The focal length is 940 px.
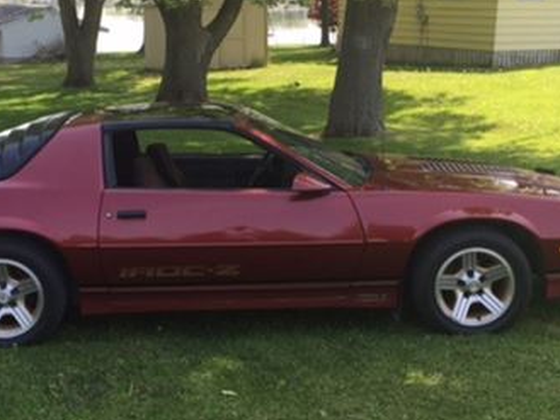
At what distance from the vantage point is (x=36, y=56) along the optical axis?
1491 inches

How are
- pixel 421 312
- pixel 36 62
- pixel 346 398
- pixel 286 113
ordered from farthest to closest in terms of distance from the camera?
pixel 36 62 → pixel 286 113 → pixel 421 312 → pixel 346 398

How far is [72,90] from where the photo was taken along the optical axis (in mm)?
21457

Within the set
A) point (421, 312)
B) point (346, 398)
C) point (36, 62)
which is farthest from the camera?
point (36, 62)

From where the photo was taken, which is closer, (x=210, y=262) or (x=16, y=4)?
(x=210, y=262)

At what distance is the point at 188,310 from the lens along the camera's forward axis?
209 inches

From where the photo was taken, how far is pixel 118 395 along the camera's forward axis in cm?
456

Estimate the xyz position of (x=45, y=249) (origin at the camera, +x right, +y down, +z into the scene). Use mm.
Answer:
(-1288, 215, 5137)

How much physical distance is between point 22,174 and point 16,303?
0.72m

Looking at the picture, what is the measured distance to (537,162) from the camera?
11.4 m

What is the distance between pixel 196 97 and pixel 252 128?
1125 centimetres

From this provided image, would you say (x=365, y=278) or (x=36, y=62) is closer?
(x=365, y=278)

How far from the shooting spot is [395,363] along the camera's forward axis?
4.97 meters

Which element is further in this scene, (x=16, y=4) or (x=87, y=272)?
(x=16, y=4)

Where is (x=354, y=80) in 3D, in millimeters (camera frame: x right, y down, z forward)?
(1017, -1759, 12955)

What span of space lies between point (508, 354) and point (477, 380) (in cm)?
41

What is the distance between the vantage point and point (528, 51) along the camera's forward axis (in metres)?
23.9

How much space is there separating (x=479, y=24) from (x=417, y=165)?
60.5ft

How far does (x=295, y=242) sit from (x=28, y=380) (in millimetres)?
1592

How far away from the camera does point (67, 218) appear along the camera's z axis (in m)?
5.09

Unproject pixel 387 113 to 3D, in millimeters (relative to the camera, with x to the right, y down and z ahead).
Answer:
(1809, -1636, 16070)

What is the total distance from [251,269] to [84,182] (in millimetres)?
1037

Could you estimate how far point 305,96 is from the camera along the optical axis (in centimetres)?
1870
